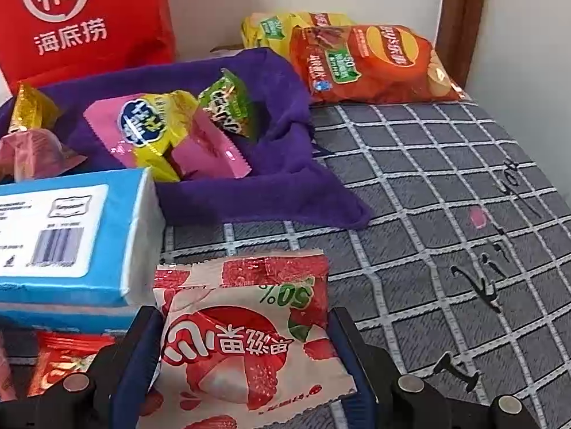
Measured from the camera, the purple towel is 230 millimetres away.
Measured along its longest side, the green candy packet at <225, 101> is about 57 millimetres.
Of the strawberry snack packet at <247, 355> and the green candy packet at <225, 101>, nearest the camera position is the strawberry snack packet.
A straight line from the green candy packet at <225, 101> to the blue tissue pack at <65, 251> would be 185 millimetres long.
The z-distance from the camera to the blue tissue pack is 171 millimetres.
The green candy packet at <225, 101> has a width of 39 millimetres.
